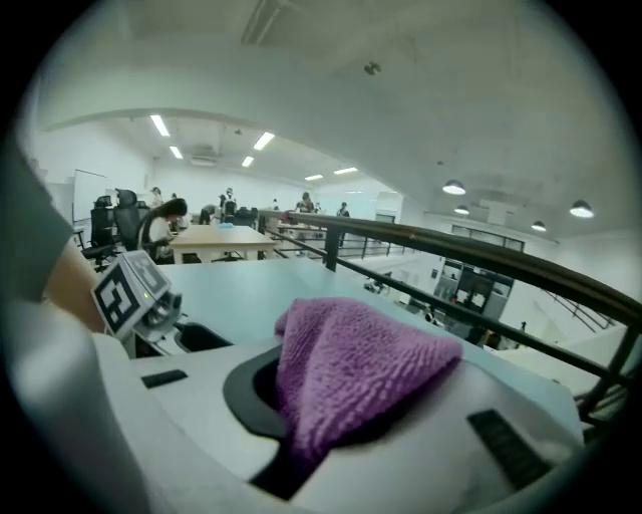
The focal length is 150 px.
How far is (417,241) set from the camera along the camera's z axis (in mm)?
499

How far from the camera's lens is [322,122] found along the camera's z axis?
202.3cm

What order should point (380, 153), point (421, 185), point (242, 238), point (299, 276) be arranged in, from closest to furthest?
point (299, 276)
point (242, 238)
point (380, 153)
point (421, 185)

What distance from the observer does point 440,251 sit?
0.443 meters

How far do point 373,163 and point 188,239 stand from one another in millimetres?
3607

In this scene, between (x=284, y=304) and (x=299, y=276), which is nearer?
(x=284, y=304)

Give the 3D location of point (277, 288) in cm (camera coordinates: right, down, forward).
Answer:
(-14.9, 11.8, 50.0)

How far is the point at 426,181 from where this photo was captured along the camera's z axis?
13.591 feet

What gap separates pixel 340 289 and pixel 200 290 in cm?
47.8

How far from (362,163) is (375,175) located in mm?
576

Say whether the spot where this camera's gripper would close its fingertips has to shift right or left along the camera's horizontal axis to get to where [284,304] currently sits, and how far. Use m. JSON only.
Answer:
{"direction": "left", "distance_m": 0.098}

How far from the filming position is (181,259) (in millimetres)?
861

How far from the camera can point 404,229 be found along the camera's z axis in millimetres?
534

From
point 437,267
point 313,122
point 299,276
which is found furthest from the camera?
point 437,267

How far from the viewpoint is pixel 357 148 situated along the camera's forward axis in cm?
261.2

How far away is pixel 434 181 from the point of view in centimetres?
396.1

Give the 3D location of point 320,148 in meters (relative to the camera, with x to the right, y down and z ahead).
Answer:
(-0.009, -1.809, 2.278)

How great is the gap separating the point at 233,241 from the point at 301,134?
6.603ft

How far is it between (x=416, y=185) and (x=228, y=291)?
5817mm

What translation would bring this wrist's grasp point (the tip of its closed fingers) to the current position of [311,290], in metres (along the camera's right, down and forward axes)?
(-0.027, 0.076, 0.420)

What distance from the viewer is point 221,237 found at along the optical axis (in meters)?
1.164

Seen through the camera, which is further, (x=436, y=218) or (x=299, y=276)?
(x=436, y=218)

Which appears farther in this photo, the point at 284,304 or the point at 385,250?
the point at 385,250

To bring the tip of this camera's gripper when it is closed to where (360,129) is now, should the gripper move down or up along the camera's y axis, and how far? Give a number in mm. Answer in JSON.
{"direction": "up", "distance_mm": 2485}

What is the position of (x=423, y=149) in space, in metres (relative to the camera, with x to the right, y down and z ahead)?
(2.598, -2.656, 2.936)

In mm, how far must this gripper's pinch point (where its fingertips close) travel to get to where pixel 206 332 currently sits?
201

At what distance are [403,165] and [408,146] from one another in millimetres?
568
